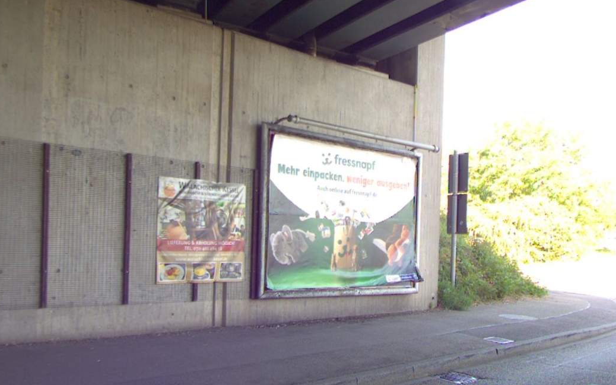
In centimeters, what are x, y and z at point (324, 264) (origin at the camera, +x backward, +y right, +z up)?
(-1020, 29, -122)

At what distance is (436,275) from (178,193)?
6.08 m

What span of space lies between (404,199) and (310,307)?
2966 mm

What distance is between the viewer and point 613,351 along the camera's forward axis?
8.75 m

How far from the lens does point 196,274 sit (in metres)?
8.72

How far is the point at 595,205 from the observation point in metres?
57.7

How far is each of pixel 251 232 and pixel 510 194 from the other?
5304 centimetres

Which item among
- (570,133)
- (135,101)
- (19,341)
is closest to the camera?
(19,341)

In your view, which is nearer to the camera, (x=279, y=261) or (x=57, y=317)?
(x=57, y=317)

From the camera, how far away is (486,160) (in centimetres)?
6106

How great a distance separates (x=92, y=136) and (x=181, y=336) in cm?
284

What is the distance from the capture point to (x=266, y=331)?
857cm

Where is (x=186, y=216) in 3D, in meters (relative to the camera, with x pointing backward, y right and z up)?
(-8.66, -1.78, -0.35)

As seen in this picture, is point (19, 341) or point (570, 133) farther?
point (570, 133)

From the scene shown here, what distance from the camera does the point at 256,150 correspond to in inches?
376

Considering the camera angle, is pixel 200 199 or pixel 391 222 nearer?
pixel 200 199

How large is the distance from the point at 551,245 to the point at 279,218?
44388 mm

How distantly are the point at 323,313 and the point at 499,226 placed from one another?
40174 millimetres

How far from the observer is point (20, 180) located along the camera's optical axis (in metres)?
7.32

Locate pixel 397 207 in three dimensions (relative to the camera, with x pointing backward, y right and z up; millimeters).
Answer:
(-11430, 1753, -300)

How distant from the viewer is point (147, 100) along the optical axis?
8.44 m

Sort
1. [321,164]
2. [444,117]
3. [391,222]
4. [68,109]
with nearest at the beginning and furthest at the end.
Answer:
[68,109] < [321,164] < [391,222] < [444,117]

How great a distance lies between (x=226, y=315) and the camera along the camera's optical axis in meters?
9.07
